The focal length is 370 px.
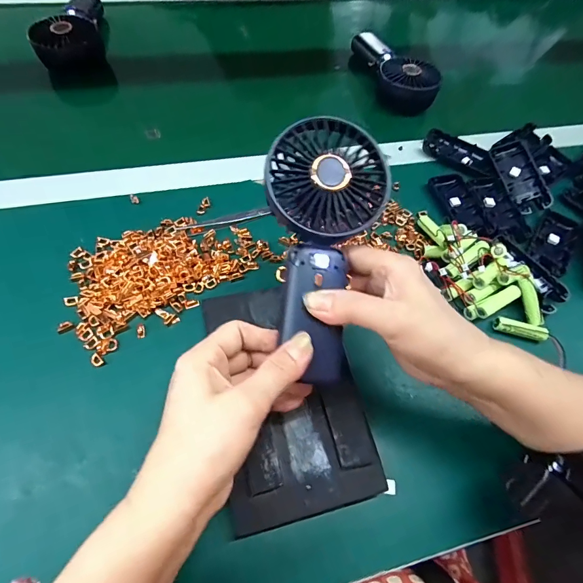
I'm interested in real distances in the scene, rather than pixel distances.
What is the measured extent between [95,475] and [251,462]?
4.74 inches

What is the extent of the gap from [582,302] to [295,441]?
14.18 inches

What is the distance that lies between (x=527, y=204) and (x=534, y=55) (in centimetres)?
137.3

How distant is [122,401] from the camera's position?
0.311 m

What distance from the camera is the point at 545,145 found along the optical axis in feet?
1.617

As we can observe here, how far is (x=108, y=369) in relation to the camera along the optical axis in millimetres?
321

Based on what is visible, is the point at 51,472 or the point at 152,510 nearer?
the point at 152,510

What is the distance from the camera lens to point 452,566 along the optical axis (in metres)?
0.382

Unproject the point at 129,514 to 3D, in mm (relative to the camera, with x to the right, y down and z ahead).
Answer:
(-80, 111, 182)

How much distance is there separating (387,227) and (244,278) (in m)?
0.178

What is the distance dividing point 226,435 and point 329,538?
0.185 m

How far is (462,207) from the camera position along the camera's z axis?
45.8cm

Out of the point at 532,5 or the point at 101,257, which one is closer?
the point at 101,257

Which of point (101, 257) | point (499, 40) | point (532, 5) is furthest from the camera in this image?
point (499, 40)

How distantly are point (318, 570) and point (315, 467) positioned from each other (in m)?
0.084

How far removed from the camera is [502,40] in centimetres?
131.2

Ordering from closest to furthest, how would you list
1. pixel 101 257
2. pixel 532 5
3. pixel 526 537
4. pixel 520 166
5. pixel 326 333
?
pixel 326 333, pixel 101 257, pixel 520 166, pixel 526 537, pixel 532 5

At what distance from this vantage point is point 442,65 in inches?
58.96

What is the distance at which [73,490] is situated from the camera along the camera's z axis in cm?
27.0

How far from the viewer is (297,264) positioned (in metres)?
0.250

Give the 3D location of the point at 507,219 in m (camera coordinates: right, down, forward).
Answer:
(0.264, -0.088, 0.448)

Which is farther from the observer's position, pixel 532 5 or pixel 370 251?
pixel 532 5

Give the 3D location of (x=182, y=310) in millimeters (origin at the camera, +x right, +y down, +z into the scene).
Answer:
(-104, 18, 348)
